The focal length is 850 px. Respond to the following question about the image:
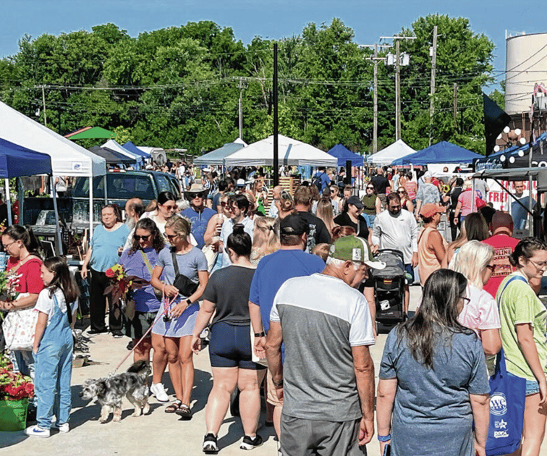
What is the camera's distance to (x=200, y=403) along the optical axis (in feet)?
26.4

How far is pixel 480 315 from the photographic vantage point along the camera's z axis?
4.96 metres

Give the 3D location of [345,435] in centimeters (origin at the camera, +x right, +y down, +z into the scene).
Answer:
(38, 108, 441)

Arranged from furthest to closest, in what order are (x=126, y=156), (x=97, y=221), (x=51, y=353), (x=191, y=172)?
(x=191, y=172) > (x=126, y=156) > (x=97, y=221) > (x=51, y=353)

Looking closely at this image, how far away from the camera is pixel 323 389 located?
4.41 meters

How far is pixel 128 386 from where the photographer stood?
7.36 m

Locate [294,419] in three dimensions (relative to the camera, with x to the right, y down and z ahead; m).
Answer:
(0.11, 1.01, 4.45)

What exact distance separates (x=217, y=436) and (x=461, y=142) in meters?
46.6

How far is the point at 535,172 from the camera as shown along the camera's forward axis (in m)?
10.5

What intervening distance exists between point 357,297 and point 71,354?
11.3ft

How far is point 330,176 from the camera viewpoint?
46.9m

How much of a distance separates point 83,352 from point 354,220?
4232 mm

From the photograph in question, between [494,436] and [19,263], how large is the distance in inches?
175

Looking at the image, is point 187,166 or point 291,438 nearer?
point 291,438

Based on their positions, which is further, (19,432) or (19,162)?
(19,162)

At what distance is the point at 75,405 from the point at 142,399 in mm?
862

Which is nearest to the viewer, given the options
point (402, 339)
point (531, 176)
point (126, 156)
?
point (402, 339)

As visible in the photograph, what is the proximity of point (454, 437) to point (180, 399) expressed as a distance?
3.88 m

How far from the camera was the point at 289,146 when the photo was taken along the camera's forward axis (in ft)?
72.5

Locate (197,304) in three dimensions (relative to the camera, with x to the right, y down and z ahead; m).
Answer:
(-0.67, 0.67, 7.47)

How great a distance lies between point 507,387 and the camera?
17.2 ft

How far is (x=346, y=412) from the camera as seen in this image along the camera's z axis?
4402mm

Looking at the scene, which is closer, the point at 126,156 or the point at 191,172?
the point at 126,156
